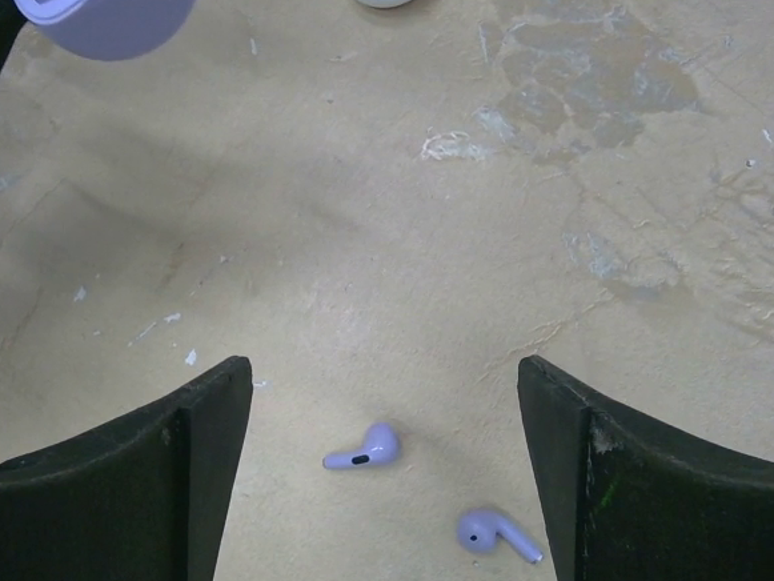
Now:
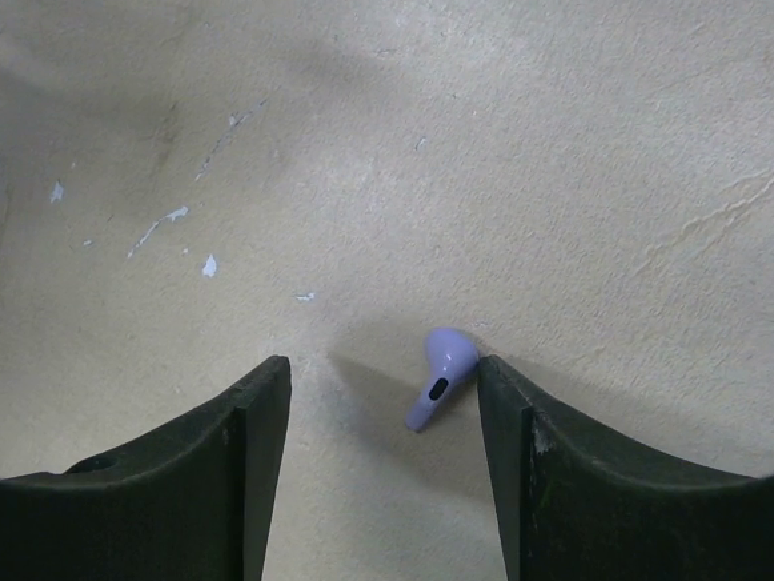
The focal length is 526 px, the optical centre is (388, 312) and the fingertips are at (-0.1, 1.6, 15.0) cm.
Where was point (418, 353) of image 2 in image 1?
[336, 428]
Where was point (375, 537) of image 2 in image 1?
[292, 572]
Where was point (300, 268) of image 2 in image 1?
[258, 363]
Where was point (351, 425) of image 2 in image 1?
[283, 481]
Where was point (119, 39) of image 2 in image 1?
[148, 197]
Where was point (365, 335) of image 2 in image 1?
[300, 413]
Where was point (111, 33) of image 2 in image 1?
[143, 193]
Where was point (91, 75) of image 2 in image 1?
[123, 217]
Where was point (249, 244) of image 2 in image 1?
[223, 343]
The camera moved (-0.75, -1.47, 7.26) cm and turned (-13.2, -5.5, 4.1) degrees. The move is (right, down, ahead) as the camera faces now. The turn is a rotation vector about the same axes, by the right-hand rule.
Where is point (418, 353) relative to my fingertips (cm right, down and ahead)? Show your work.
In image 1: (336, 428)
Lens distortion: small
With the camera's turn undone = (336, 428) rotated by (13.2, 5.5, -4.1) degrees = (391, 306)
Parallax in y = 306 - 353 = -47 px
Pixels from centre = 306 - 312 = -6 px
Depth = (focal length * move down - pixels from centre * move ahead) / parallax = (526 * (-1.47) - (-6) * 7.26) / (-47) = (-773.22 - (-43.56)) / (-47) = -729.66 / (-47) = 15.5 cm
Right of the camera = (x - centre x) * depth / focal length = (418 - 388) * 15.5 / 526 = 0.9 cm
Down from the camera = (y - centre y) * depth / focal length = (353 - 312) * 15.5 / 526 = 1.2 cm
From the fingertips = (right, down, depth) - fingertips = (0.9, 1.2, 15.5) - (-0.1, 1.6, 15.0) = (1.0, -0.4, 0.5) cm
Would the fingertips close on that exact spot? maybe
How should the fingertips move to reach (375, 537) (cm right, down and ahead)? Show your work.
In image 1: (292, 572)
Lens distortion: small
With the camera's turn undone = (292, 572) rotated by (13.2, 5.5, -4.1) degrees = (362, 436)
Parallax in y = 436 - 537 = -101 px
Pixels from centre = 436 - 312 = 124 px
Depth = (focal length * move down - pixels from centre * move ahead) / parallax = (526 * (-1.47) - 124 * 7.26) / (-101) = (-773.22 - 900.24) / (-101) = -1673.46 / (-101) = 16.6 cm
Right of the camera = (x - centre x) * depth / focal length = (375 - 388) * 16.6 / 526 = -0.4 cm
Down from the camera = (y - centre y) * depth / focal length = (537 - 312) * 16.6 / 526 = 7.1 cm
From the fingertips = (right, down, depth) - fingertips = (-0.4, 7.1, 16.6) - (-0.1, 1.6, 15.0) = (-0.3, 5.5, 1.6) cm
Would the fingertips close on that exact spot? no
